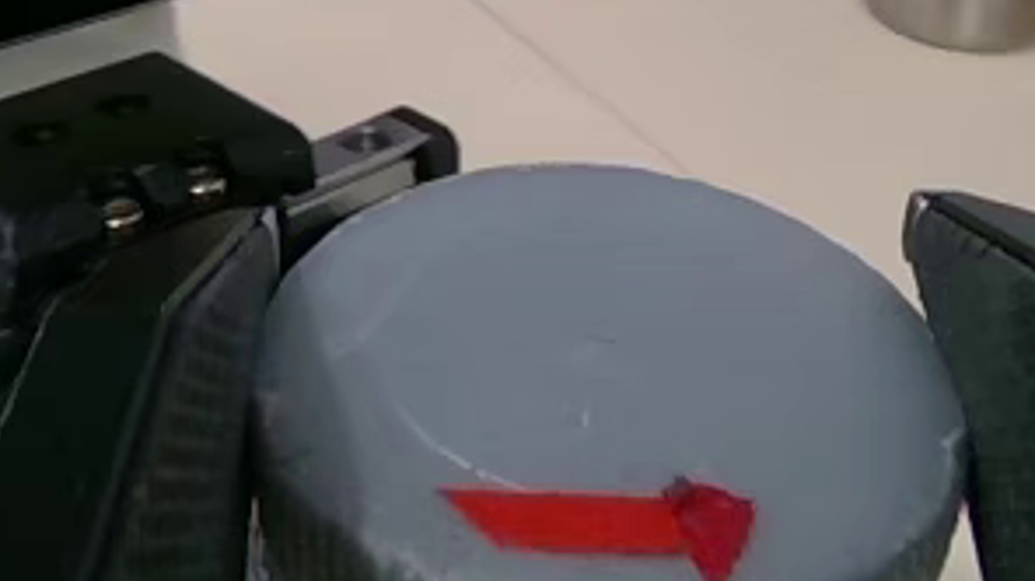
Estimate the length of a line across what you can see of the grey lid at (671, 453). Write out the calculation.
True size ≈ 4.3 cm
Endpoints: (263, 453), (959, 453)
Apparent size = 959 - 263 = 696 px
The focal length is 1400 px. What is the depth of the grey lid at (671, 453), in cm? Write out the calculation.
Distance from the camera = focal length * true size / apparent size = 1400 * 4.3 / 696 = 8.6 cm
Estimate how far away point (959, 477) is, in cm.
8.6
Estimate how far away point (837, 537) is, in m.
0.08
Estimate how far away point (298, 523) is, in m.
0.08
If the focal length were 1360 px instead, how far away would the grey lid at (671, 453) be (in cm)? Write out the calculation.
Distance from the camera = focal length * true size / apparent size = 1360 * 4.3 / 696 = 8.4 cm
